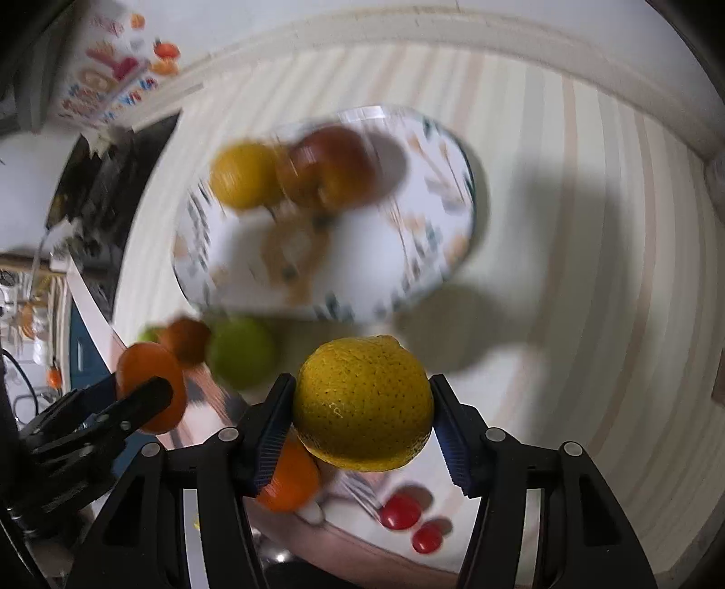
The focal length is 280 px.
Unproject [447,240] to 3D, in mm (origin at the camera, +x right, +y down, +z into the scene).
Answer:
(51, -40, 156)

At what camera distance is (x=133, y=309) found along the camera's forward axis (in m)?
0.314

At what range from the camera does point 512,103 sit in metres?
0.162

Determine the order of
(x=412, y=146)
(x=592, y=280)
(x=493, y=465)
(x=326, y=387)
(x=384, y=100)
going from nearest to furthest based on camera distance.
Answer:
(x=493, y=465) < (x=326, y=387) < (x=592, y=280) < (x=412, y=146) < (x=384, y=100)

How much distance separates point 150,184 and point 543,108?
1.755 feet

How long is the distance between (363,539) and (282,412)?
0.189 metres

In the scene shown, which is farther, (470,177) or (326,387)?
(470,177)

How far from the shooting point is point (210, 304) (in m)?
0.210

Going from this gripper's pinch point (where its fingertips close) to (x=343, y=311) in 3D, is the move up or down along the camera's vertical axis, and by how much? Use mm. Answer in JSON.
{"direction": "up", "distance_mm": 35}

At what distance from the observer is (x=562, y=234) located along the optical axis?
0.150 metres

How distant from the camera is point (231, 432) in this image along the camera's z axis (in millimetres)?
71

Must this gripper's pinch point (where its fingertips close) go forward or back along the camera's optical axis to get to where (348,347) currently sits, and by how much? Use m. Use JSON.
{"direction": "back", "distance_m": 0.031}

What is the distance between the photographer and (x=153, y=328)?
0.738 ft

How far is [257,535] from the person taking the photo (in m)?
0.216

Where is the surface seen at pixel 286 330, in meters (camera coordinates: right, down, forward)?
(-0.058, 0.017, 0.215)

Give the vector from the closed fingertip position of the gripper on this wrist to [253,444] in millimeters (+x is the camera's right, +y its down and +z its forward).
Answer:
(-31, 2, -61)

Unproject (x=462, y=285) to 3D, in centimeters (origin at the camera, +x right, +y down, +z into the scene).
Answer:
(6.6, -1.5, 17.3)

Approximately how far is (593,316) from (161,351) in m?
0.280

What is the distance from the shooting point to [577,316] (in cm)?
14.5

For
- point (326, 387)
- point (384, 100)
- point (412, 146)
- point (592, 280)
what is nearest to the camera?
point (326, 387)

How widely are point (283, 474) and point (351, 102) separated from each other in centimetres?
31.3

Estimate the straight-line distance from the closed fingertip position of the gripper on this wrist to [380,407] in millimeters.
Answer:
45

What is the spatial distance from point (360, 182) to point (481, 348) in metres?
0.128

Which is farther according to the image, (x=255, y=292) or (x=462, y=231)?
(x=255, y=292)

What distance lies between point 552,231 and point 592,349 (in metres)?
0.085

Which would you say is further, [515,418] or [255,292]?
[255,292]

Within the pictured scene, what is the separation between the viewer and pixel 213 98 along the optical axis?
0.978 feet
